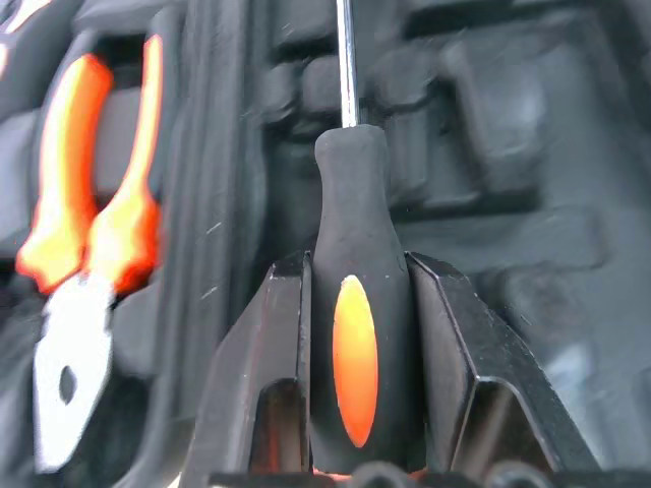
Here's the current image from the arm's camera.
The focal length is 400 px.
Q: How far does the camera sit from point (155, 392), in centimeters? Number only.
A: 9.8
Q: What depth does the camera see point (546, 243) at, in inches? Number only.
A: 4.3
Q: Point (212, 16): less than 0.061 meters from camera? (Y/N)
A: N
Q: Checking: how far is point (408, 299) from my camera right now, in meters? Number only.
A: 0.078
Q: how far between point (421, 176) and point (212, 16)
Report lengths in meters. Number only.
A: 0.091
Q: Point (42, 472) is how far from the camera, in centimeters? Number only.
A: 10.0
